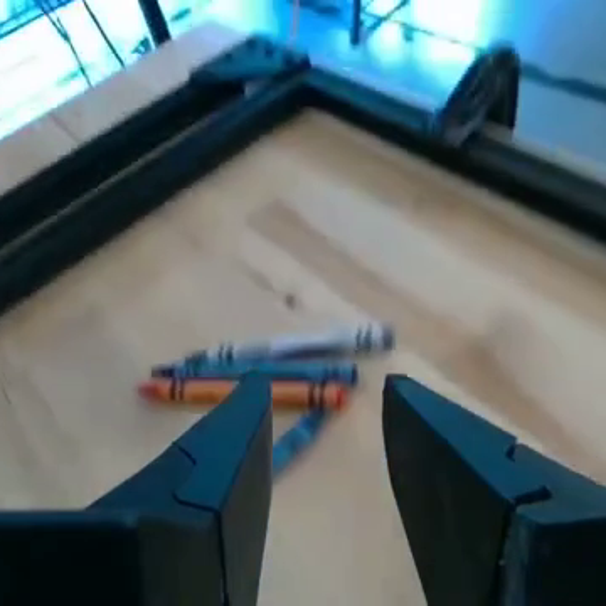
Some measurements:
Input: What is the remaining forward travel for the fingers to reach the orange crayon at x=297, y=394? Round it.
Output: 10cm.
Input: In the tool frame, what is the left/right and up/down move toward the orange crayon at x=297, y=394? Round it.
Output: Left by 1cm and down by 6cm.
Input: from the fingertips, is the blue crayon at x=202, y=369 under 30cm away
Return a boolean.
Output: True
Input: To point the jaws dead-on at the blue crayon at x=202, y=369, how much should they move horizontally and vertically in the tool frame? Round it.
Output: Left by 5cm and down by 6cm.
